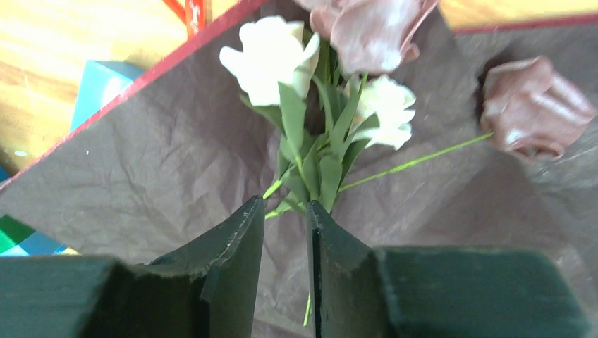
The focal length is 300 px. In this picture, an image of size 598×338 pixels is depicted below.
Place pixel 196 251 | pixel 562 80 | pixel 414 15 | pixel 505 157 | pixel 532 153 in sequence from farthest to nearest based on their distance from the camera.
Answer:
pixel 505 157, pixel 532 153, pixel 562 80, pixel 414 15, pixel 196 251

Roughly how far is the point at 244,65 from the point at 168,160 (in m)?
0.08

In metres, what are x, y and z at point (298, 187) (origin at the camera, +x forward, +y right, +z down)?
(0.163, 0.001, 0.011)

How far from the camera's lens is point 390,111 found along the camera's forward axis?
0.15m

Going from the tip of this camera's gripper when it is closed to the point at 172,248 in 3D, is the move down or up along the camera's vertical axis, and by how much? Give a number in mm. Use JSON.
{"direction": "down", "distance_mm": 38}

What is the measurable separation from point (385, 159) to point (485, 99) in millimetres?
63

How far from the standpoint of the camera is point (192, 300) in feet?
0.18

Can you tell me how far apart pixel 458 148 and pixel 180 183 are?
0.17 metres

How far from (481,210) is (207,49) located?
0.20m

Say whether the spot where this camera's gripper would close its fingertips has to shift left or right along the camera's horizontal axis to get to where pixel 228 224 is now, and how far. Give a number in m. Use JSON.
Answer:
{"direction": "left", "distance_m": 0.017}

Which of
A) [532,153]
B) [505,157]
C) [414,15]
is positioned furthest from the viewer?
[505,157]

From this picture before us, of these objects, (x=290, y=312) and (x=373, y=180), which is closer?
(x=373, y=180)

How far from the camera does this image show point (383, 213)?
0.20m

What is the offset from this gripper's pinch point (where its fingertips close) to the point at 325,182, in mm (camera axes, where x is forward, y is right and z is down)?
(8, 21, -10)

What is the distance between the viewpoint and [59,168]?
0.567 feet

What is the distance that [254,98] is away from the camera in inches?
5.73

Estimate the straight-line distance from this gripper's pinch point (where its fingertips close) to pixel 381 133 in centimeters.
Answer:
6.1

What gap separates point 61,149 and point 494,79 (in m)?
0.24

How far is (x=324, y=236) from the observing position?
0.09 m

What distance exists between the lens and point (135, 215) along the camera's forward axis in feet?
0.64

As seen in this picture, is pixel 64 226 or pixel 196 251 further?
pixel 64 226

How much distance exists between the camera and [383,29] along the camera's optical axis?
11.3 cm

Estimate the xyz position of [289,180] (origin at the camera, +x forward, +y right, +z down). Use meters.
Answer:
(0.163, -0.003, 0.007)

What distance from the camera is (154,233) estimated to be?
0.668ft

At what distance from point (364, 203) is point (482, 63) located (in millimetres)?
107

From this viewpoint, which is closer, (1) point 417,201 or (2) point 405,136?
(2) point 405,136

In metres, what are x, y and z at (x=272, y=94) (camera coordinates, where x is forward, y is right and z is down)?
(0.143, -0.011, -0.035)
